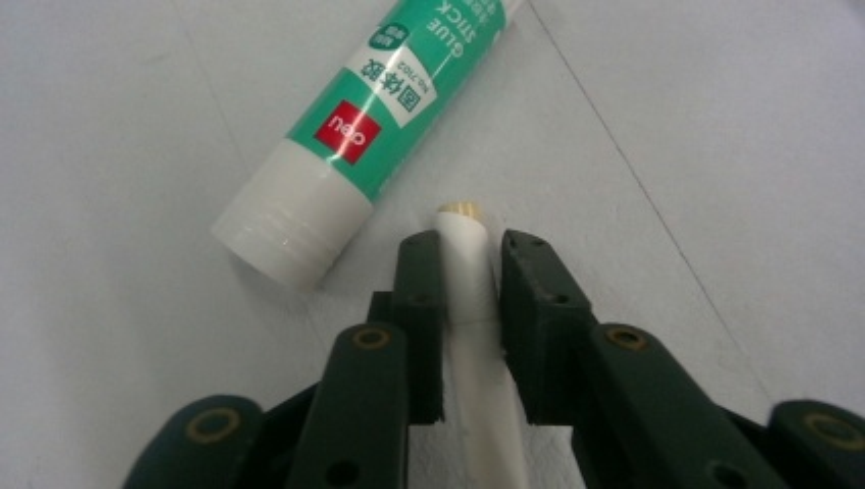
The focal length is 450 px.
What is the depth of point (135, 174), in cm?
11.7
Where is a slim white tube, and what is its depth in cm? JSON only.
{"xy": [488, 412], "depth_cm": 8.6}
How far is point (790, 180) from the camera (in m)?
0.117
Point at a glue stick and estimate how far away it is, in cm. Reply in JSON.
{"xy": [298, 210], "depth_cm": 8.9}
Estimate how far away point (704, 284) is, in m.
0.112
